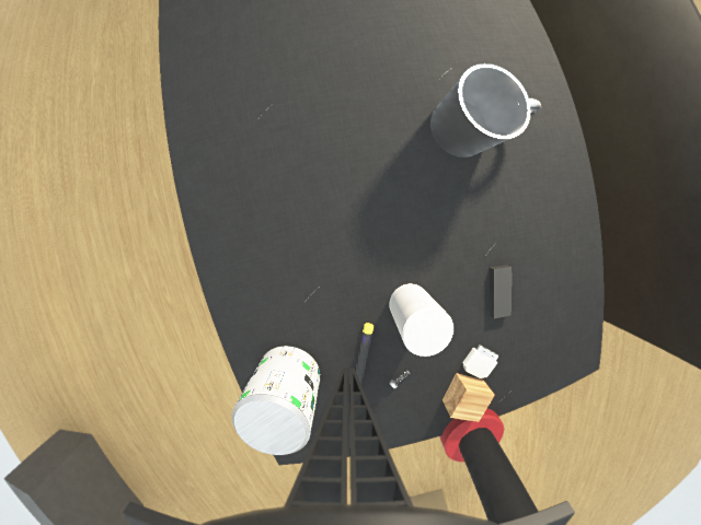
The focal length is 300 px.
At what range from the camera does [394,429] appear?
1.175 feet

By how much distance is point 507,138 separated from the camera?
21.4 centimetres

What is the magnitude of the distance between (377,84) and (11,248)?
2.328 metres

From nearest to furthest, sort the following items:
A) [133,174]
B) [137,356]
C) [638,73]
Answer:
1. [638,73]
2. [133,174]
3. [137,356]

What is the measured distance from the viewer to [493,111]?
0.268 meters

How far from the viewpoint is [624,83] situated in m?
0.278

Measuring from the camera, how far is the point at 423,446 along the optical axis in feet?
3.969

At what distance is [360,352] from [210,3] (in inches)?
19.40

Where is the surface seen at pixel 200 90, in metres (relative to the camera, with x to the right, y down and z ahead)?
(-0.178, -0.206, 0.291)

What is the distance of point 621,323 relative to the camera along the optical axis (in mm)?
428

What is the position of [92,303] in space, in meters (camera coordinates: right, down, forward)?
(-1.267, 0.202, 1.102)

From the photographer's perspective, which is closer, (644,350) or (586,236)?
(586,236)

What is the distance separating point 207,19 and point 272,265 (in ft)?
1.113

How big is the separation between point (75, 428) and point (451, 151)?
2566 mm

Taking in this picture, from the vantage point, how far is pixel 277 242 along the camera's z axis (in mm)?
320

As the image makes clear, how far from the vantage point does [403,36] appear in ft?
0.926

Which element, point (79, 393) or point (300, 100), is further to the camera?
point (79, 393)

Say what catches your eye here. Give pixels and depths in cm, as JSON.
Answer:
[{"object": "cube", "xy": [468, 398], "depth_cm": 30.6}, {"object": "can", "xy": [278, 401], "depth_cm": 23.1}, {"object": "cylinder", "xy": [421, 321], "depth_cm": 24.1}, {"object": "plug", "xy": [480, 362], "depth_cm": 33.0}, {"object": "bolt", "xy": [399, 380], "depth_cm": 33.7}, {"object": "pen", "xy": [364, 350], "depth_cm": 32.8}]
